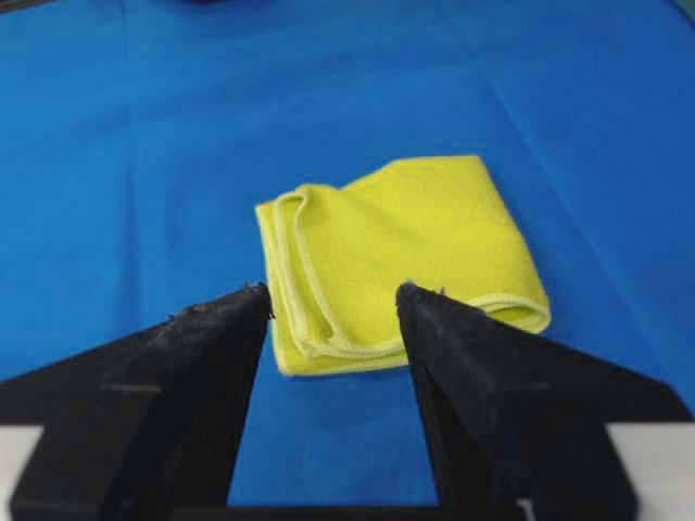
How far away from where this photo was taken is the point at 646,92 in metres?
0.530

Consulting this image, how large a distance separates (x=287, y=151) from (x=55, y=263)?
0.599ft

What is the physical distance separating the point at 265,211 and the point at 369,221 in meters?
0.072

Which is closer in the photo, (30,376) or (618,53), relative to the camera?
(30,376)

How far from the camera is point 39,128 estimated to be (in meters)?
0.597

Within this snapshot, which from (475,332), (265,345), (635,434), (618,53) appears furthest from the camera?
(618,53)

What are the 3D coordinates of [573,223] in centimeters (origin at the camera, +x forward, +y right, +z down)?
(44.5, 14.6, -3.0)

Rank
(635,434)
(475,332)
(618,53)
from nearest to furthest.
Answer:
(635,434), (475,332), (618,53)

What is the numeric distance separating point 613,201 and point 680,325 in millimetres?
104

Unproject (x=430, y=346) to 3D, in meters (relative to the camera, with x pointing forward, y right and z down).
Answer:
(0.126, 0.016, 0.014)

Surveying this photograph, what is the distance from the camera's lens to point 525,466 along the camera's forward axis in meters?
0.081

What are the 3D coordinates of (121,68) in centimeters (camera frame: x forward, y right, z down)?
(64.8, -20.4, -18.5)

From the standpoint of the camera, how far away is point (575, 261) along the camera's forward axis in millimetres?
424

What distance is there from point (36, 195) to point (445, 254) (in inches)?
12.53

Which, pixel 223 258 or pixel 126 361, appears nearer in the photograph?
pixel 126 361

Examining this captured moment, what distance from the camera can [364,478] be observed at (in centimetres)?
34.8

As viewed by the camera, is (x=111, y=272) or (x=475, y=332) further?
(x=111, y=272)

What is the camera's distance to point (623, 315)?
39.2cm

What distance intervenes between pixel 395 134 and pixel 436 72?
0.089m

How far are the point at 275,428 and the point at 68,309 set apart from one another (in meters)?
0.167

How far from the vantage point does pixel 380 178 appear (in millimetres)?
471

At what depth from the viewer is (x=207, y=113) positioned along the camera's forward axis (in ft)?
1.906

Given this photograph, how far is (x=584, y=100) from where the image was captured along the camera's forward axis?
1.749 ft
